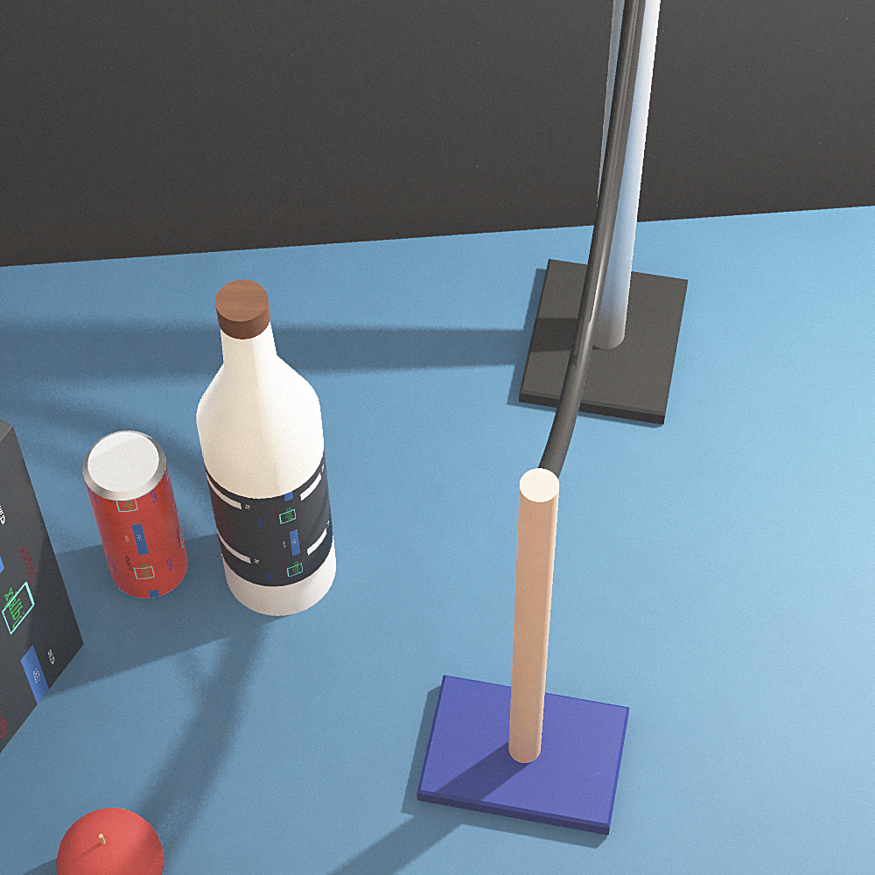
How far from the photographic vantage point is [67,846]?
1.259 meters

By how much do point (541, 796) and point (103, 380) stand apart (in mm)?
457

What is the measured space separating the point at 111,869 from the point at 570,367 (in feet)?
1.336

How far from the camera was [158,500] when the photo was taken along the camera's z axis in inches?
52.12

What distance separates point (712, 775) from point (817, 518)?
21.2 centimetres

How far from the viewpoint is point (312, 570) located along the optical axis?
54.09 inches

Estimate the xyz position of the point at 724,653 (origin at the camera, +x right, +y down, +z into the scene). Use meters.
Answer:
(0.192, 0.144, 1.386)

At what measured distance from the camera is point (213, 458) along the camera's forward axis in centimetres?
126.2

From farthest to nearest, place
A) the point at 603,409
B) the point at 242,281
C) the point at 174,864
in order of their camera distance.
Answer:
1. the point at 603,409
2. the point at 174,864
3. the point at 242,281

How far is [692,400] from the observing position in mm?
1500

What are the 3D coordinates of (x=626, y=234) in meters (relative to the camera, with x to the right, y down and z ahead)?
(0.127, -0.137, 1.401)

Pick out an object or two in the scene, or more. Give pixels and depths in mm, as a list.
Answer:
- bottle (265, 465): 1251 mm

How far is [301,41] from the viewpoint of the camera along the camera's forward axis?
147.8cm

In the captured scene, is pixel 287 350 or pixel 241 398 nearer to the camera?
pixel 241 398

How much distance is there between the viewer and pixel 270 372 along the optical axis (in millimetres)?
1218

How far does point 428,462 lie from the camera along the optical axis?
147.3 centimetres

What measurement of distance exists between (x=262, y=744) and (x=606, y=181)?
0.430m
